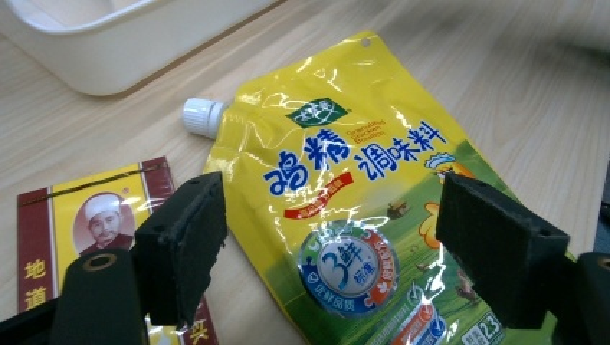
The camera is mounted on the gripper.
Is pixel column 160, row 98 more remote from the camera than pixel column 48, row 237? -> Yes
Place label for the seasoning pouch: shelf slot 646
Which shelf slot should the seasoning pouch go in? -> The seasoning pouch should go in shelf slot 646.
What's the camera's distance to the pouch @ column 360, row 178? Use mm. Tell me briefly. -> About 156 millimeters.
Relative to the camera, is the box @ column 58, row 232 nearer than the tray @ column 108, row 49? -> Yes
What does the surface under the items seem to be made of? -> Light wood or wood-look laminate
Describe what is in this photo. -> A shiny yellow and green pouch with Chinese writing lies on a light wooden surface, next to a smaller maroon and yellow packet showing a man in a white cap. Part of a white container is at the top left. Two black gripper fingers reach in from the bottom of the view.
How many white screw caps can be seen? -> There is one white screw cap.
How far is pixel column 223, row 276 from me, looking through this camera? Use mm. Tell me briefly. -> 145 millimeters, roughly.
